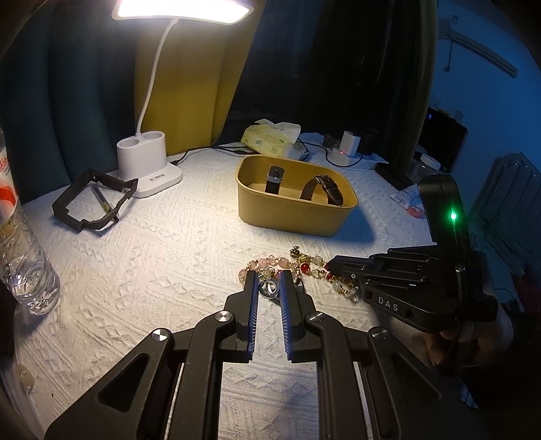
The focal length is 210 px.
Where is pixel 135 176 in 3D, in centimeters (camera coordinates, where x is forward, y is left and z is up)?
(28.3, 21.5, 7.2)

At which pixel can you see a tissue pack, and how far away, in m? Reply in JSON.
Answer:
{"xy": [270, 138], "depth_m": 0.405}

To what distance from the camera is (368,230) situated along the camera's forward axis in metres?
0.307

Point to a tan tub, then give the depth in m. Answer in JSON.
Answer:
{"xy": [290, 216], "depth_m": 0.253}

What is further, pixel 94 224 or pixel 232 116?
pixel 232 116

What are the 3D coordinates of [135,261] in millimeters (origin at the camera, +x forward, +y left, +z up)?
(188, 143, -43)

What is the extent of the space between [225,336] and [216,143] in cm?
48.7

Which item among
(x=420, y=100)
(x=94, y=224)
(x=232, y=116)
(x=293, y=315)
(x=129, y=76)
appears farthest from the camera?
(x=420, y=100)

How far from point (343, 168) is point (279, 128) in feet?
0.628

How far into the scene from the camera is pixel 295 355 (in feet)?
0.206

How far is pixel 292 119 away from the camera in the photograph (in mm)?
647

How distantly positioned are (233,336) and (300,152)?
1.386ft

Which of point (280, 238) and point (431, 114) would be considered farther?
point (431, 114)

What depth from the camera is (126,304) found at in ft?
0.485

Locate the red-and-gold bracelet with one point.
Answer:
(324, 270)

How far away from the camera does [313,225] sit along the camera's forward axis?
10.33 inches

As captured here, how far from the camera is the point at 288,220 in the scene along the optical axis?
259mm

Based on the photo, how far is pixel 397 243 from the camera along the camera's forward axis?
0.292m

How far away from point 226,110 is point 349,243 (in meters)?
0.383

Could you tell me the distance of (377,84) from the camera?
78.6 cm
